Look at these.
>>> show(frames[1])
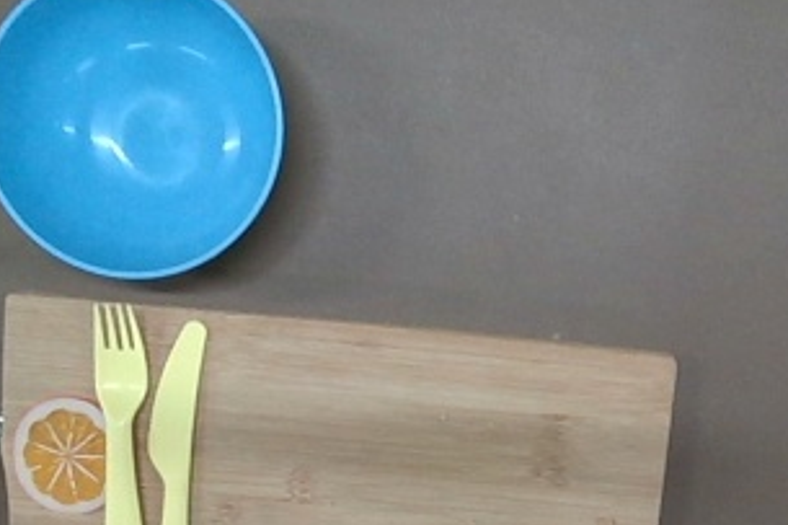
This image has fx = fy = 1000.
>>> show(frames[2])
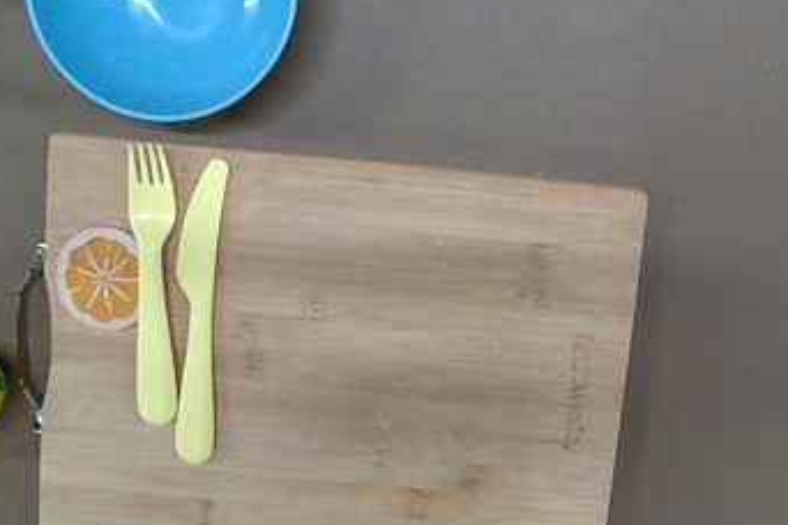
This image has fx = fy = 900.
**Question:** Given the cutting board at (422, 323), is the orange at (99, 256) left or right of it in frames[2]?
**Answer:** left

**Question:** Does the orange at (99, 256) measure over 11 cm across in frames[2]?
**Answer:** no

